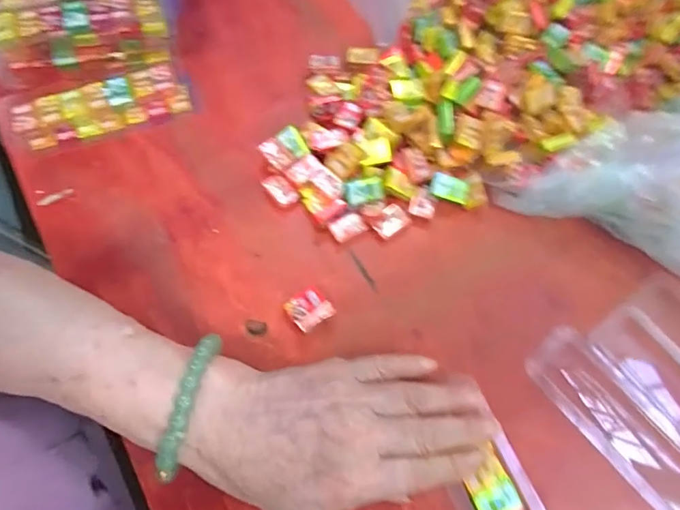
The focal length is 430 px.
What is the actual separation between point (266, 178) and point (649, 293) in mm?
287

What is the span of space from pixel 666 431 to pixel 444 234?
181 mm

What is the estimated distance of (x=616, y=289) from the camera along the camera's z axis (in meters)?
0.31

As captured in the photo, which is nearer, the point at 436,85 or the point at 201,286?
the point at 201,286

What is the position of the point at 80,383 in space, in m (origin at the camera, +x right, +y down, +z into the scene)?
(-0.133, 0.066, 0.222)

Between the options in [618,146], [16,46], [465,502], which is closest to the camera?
[465,502]

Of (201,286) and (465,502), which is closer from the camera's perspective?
(465,502)

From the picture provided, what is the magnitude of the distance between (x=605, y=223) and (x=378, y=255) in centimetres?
16.9

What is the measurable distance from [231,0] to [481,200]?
28.8cm

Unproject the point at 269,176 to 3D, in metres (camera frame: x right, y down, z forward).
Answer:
(-0.052, -0.058, 0.322)

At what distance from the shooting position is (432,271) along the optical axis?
30.9 cm

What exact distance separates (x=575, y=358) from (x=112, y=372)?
278mm

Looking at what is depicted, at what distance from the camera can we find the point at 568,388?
0.906ft

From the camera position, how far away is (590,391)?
0.28 m

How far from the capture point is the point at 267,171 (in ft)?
1.06

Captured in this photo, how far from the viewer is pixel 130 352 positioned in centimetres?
23.2

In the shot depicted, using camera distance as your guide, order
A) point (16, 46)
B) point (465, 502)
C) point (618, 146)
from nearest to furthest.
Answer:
1. point (465, 502)
2. point (618, 146)
3. point (16, 46)

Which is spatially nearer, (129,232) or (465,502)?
(465,502)

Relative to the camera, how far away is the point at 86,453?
285 millimetres

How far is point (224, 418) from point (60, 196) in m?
0.22

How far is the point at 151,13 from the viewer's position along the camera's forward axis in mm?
328

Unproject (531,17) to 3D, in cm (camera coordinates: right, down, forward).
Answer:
(16.3, -20.2, 37.0)

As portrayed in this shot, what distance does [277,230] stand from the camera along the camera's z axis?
0.31 meters
